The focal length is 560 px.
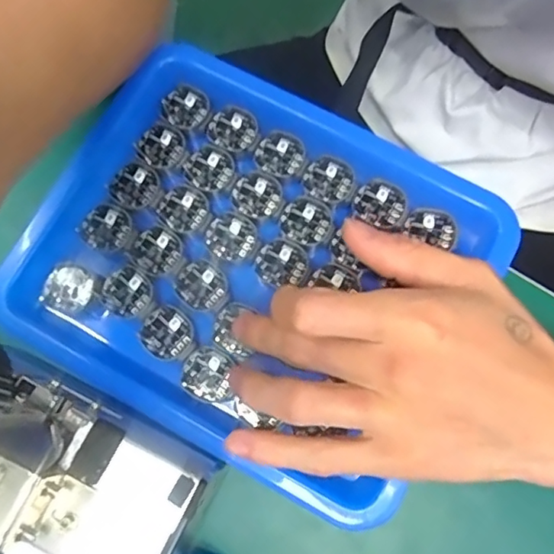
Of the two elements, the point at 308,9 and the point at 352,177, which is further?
the point at 308,9

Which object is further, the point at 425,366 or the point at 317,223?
the point at 317,223

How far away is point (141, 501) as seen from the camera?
197 millimetres

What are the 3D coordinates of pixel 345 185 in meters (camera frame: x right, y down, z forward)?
(0.036, -0.048, 0.288)

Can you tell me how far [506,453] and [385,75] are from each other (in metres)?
0.381

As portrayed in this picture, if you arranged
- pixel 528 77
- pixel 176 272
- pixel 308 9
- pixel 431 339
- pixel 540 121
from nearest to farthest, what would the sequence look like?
pixel 431 339
pixel 176 272
pixel 528 77
pixel 540 121
pixel 308 9

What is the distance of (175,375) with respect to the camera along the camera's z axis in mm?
272

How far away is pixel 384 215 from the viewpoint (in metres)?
0.285

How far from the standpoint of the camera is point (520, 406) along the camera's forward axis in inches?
8.39

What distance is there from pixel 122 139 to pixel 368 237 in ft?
0.469

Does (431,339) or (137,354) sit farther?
(137,354)

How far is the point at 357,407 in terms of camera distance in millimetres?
210

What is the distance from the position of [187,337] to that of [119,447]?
0.082m

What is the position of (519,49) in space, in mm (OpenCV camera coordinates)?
(166, -157, 374)

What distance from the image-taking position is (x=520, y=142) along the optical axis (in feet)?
1.516

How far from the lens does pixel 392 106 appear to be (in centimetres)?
48.2

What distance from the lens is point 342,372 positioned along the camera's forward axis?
218mm

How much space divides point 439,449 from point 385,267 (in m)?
0.077

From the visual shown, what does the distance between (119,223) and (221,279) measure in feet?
0.200

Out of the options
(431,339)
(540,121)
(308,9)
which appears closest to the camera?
(431,339)

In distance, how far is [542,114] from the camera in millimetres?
462

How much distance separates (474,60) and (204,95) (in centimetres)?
26.7

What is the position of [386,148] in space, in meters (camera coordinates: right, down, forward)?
(0.058, -0.068, 0.292)
